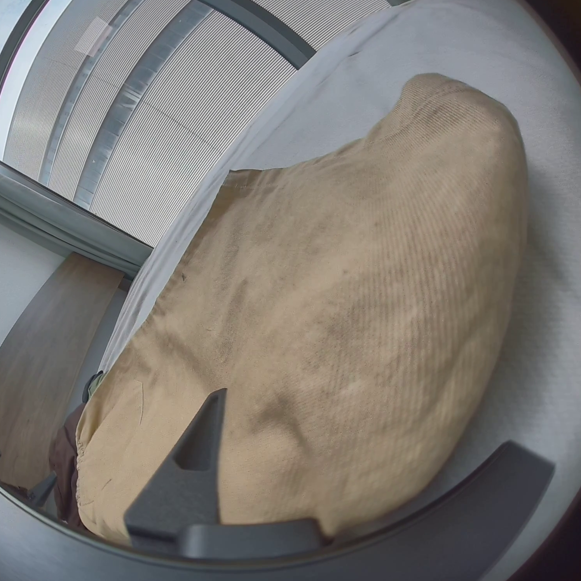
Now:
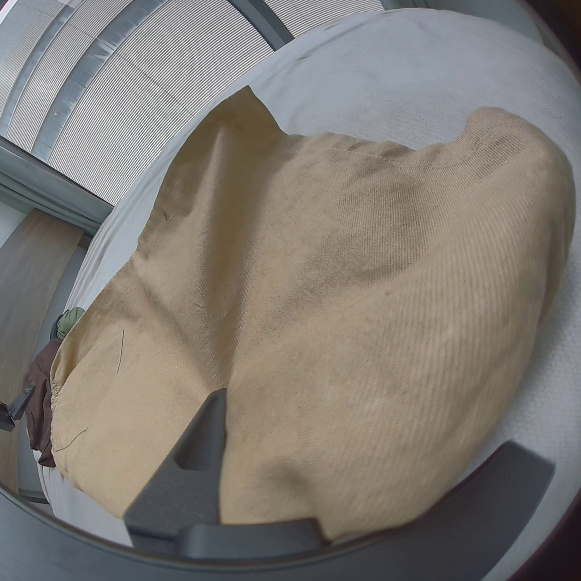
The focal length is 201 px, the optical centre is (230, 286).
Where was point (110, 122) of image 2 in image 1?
[143, 164]
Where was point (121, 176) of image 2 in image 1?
[159, 219]
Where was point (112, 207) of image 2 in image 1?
[150, 252]
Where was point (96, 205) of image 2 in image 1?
[135, 248]
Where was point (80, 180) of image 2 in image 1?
[118, 224]
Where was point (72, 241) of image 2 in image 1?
[111, 285]
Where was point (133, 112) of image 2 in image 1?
[165, 152]
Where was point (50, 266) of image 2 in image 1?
[89, 311]
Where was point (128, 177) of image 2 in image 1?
[166, 219]
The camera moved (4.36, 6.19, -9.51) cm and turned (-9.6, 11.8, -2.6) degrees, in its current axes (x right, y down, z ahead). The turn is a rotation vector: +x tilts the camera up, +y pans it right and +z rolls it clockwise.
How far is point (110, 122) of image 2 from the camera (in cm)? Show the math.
Match in image 1: (143, 164)
Lens distortion: too large to triangulate
Depth ~ 80.5 cm
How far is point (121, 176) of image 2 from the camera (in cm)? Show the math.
Match in image 1: (159, 219)
Lens distortion: too large to triangulate
Depth ~ 104.8 cm
